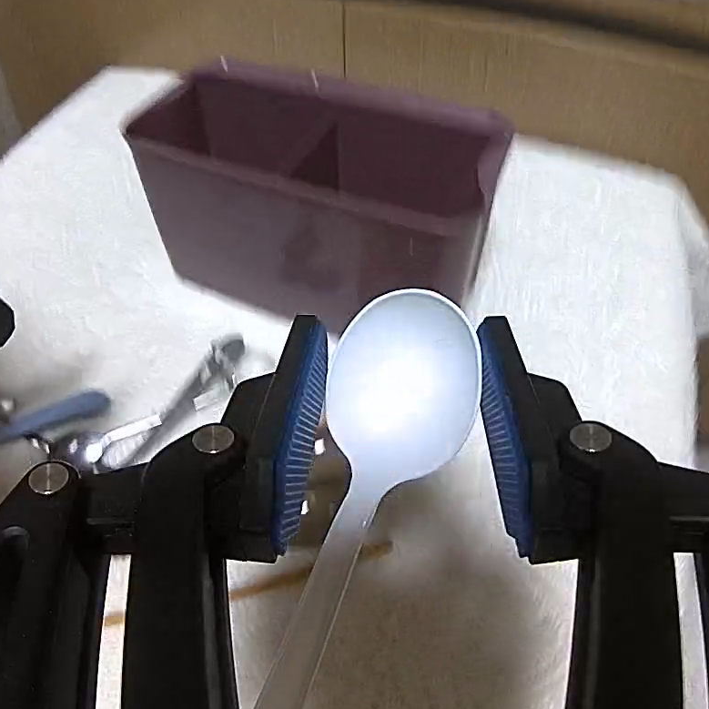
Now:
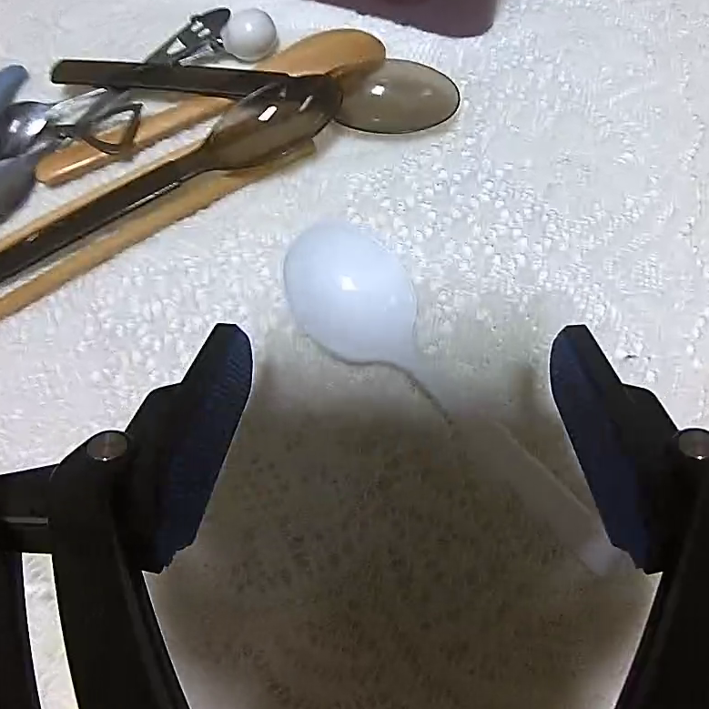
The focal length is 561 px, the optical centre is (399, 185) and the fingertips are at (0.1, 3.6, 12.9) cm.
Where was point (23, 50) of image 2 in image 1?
[57, 348]
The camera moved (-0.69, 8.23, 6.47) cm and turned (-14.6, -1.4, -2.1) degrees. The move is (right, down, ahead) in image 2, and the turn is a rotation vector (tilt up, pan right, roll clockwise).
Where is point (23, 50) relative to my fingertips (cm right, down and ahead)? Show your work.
Same point in image 1: (57, 348)
Lens distortion: too large to triangulate
Depth by eye ≈ 22.6 cm
Right of the camera ≈ -18.6 cm
Down from the camera ≈ -6.7 cm
From the fingertips = (right, down, depth) − fingertips = (-18.6, -6.7, 22.6) − (0.1, 3.6, 12.9) = (-18.7, -10.3, 9.7) cm
Between the fingers? no
